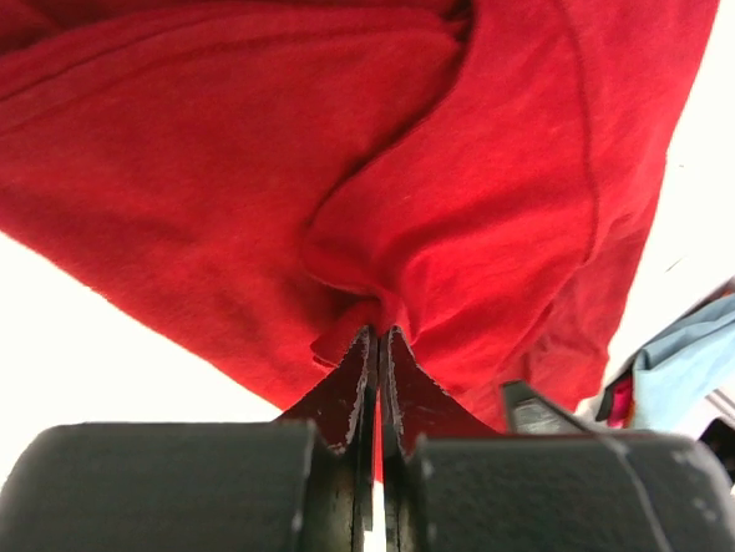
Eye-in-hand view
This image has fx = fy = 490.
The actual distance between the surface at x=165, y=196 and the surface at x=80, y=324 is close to 5 cm.
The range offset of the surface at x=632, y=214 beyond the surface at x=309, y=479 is 22 cm.
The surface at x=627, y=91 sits 18 cm from the camera.
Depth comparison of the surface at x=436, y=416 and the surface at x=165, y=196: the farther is the surface at x=165, y=196.
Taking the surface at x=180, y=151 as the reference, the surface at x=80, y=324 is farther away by 3 cm.
